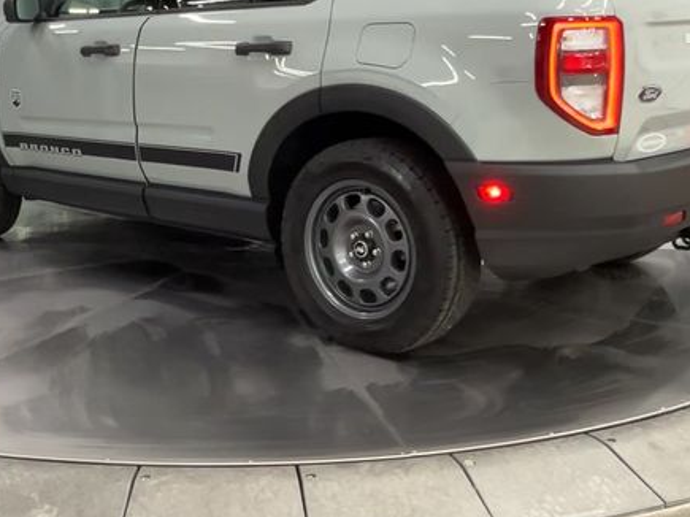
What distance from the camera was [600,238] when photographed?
313 cm

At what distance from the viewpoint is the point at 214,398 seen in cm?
321

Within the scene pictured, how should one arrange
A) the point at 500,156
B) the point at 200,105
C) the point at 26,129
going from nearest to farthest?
the point at 500,156 < the point at 200,105 < the point at 26,129

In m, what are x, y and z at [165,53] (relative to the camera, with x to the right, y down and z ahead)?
(-0.73, -0.84, 3.87)

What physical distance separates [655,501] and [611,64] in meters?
1.22

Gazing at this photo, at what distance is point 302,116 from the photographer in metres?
3.48

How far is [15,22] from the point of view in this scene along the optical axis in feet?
15.0

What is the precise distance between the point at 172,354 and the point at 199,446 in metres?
0.76

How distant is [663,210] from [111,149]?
7.52 feet

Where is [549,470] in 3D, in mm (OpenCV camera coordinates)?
(546, 572, 2796)

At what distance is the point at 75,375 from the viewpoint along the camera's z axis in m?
3.36

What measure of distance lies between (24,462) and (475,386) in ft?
4.85

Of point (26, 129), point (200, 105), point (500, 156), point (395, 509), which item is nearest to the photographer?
point (395, 509)

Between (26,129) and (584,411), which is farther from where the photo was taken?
(26,129)

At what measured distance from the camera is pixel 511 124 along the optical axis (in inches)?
120

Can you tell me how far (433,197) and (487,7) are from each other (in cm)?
64

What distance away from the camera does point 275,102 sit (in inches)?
140

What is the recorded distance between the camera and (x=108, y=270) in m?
4.65

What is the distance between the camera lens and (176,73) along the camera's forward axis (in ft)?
12.6

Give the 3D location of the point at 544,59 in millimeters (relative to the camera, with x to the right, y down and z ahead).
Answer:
(573, -582, 2910)

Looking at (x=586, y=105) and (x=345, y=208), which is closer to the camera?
(x=586, y=105)

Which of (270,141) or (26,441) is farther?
(270,141)

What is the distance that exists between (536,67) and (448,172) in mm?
474
